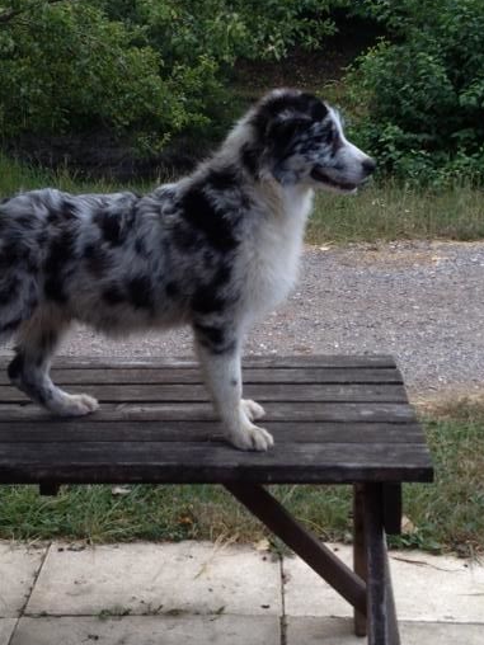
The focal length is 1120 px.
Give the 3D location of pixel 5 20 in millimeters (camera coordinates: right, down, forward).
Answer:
(-2255, -2882, 10487)

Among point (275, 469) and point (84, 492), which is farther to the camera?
point (84, 492)

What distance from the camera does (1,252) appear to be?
320 cm

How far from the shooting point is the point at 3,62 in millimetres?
10916

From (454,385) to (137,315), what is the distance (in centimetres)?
345

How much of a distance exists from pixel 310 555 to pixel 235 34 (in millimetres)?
7410

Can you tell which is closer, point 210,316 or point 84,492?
point 210,316

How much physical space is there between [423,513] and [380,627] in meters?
1.74

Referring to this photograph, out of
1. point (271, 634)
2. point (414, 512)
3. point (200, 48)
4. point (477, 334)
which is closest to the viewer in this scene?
point (271, 634)

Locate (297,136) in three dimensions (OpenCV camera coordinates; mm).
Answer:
(166, -556, 3332)

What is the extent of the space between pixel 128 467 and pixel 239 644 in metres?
1.24

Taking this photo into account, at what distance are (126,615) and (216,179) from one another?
69.8 inches

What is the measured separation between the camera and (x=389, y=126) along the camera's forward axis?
44.0ft

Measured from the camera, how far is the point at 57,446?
129 inches

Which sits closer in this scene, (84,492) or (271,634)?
(271,634)

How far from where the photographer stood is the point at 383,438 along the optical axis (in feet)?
10.7

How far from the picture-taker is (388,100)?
45.4ft

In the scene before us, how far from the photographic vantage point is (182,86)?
12.3 m

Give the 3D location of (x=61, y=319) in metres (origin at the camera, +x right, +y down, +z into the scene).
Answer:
(-0.58, -0.01, 3.54)

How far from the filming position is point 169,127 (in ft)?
49.5

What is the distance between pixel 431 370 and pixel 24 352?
3.59 m

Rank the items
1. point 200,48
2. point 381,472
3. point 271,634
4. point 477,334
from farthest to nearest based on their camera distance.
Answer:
point 200,48
point 477,334
point 271,634
point 381,472

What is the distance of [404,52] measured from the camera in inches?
548
